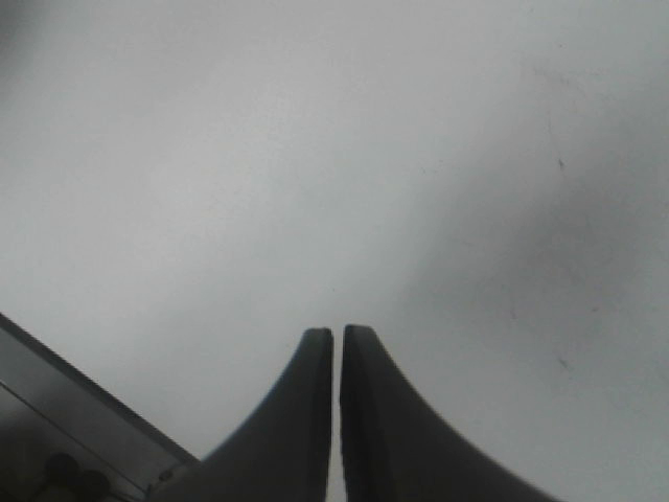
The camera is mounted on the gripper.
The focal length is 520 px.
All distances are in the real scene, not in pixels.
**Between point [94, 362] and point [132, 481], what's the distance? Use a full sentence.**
The estimated distance from point [132, 481] to point [94, 362] is 0.061 metres.

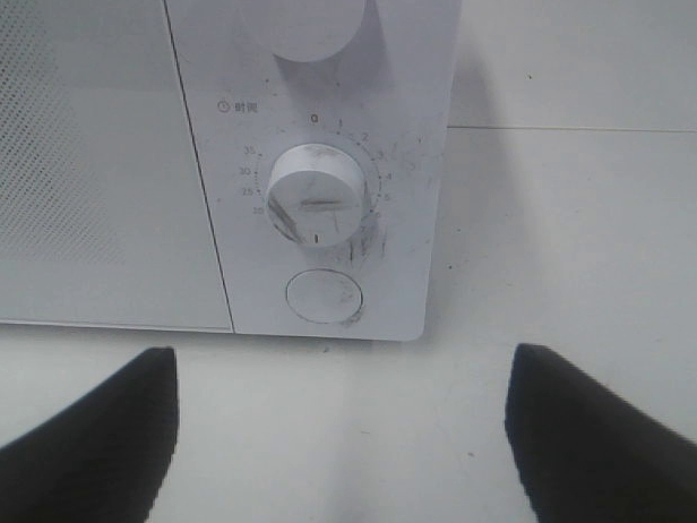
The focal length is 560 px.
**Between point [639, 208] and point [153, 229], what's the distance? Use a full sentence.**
The estimated distance from point [153, 229] to point [639, 208] is 0.319 metres.

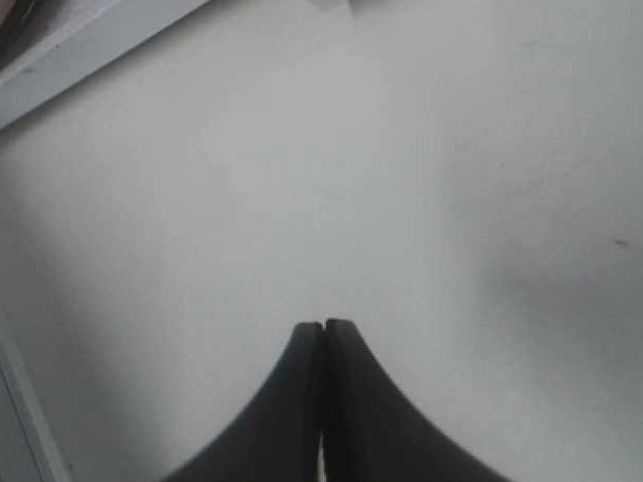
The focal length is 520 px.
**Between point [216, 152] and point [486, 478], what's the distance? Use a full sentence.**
The estimated distance from point [486, 478] to point [216, 152] is 0.217 metres.

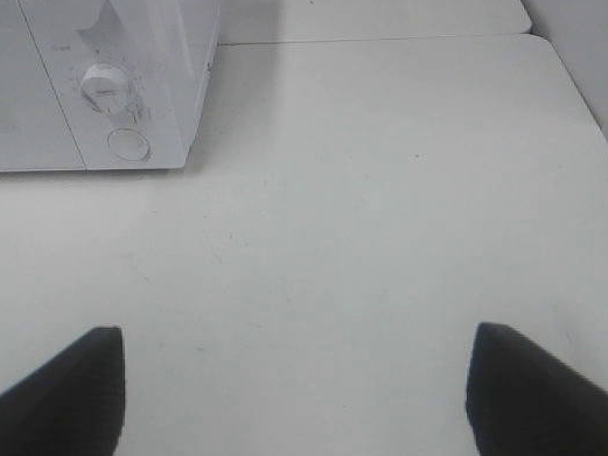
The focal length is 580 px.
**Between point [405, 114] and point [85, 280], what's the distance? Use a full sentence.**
The estimated distance from point [85, 280] to point [405, 114] is 0.354 metres.

